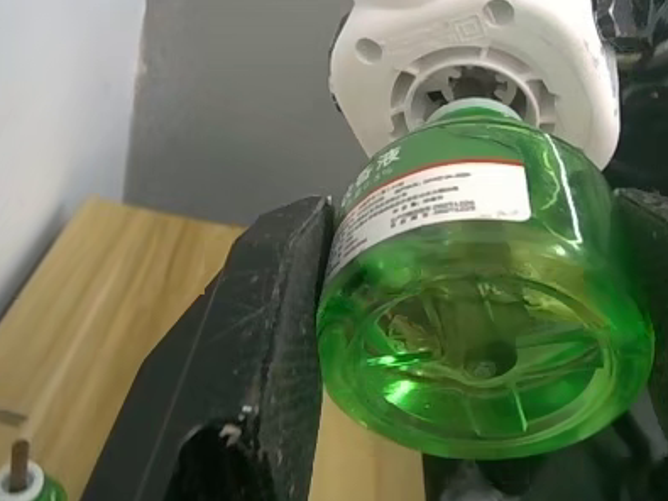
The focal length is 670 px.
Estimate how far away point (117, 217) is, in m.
0.558
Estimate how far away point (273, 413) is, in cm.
6.2
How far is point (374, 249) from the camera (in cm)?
8.1
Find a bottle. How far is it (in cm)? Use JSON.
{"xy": [481, 280], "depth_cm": 7.9}
